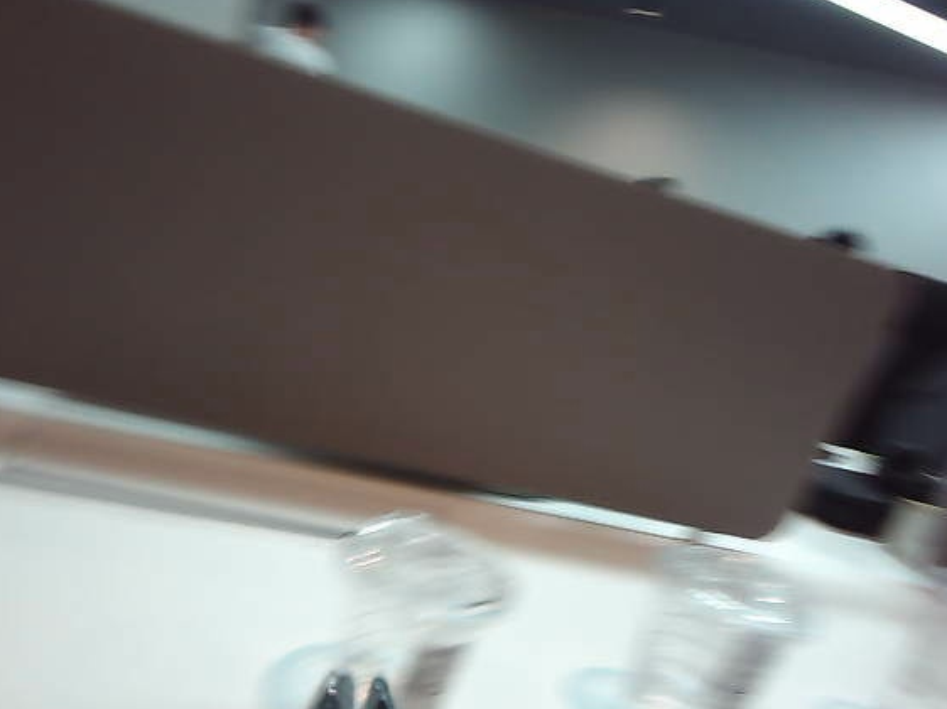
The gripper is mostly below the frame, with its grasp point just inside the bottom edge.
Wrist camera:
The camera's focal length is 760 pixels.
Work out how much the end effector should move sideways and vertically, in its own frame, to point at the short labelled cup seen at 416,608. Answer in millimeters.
left: 2 millimeters, down: 200 millimeters
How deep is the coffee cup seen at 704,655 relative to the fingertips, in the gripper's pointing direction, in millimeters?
about 253 millimeters
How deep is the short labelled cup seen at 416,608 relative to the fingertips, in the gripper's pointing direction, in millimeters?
about 223 millimeters
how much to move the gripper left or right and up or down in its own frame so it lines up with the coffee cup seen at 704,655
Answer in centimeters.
right: 16.2 centimeters, down: 26.3 centimeters
